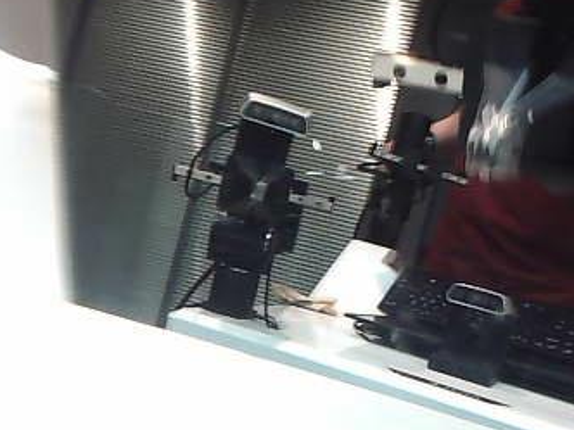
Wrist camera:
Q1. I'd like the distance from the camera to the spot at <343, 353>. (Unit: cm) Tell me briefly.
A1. Its depth is about 29.8 cm.

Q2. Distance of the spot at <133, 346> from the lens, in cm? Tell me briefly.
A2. It's about 31.8 cm away.

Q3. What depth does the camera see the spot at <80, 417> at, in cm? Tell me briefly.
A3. The camera is 30.3 cm from the spot at <80, 417>.

